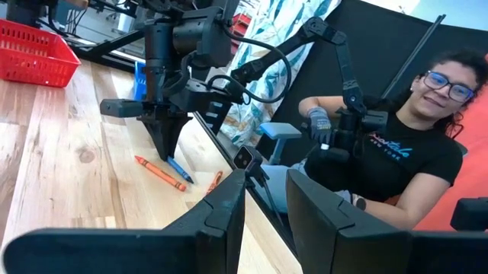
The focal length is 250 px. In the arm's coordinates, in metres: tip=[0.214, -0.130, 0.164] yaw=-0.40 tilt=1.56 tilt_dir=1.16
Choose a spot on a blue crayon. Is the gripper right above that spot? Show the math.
Blue crayon: at (171, 162)
Spot straight below the gripper: below the picture
Offset right in the picture ~ -0.064 m
Offset up in the picture ~ 0.276 m
Picture right, in the arm's axes = (cos(yaw), sin(yaw)) = (cos(-0.40), sin(-0.40)) = (0.921, -0.389)
Picture up, in the arm's axes = (-sin(yaw), cos(yaw)) = (0.389, 0.921)
Move = offset right * picture right + offset up * picture up = -0.064 * (0.921, -0.389) + 0.276 * (0.389, 0.921) = (0.048, 0.279) m
New position = tip + move = (0.214, -0.130) + (0.048, 0.279) = (0.262, 0.149) m
Length of the move = sqrt(0.048**2 + 0.279**2) = 0.283 m
Lined up (within 0.02 m)? 0.283 >= 0.02, so no
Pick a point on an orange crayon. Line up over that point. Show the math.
Orange crayon: at (163, 175)
Spot straight below the gripper: below the picture
Offset right in the picture ~ -0.066 m
Offset up in the picture ~ 0.237 m
Picture right, in the arm's axes = (cos(yaw), sin(yaw)) = (cos(-0.40), sin(-0.40)) = (0.921, -0.389)
Picture up, in the arm's axes = (-sin(yaw), cos(yaw)) = (0.389, 0.921)
Move = offset right * picture right + offset up * picture up = -0.066 * (0.921, -0.389) + 0.237 * (0.389, 0.921) = (0.031, 0.244) m
New position = tip + move = (0.214, -0.130) + (0.031, 0.244) = (0.245, 0.114) m
Length of the move = sqrt(0.031**2 + 0.244**2) = 0.246 m
Lined up before moving (within 0.02 m)? 0.246 >= 0.02, so no
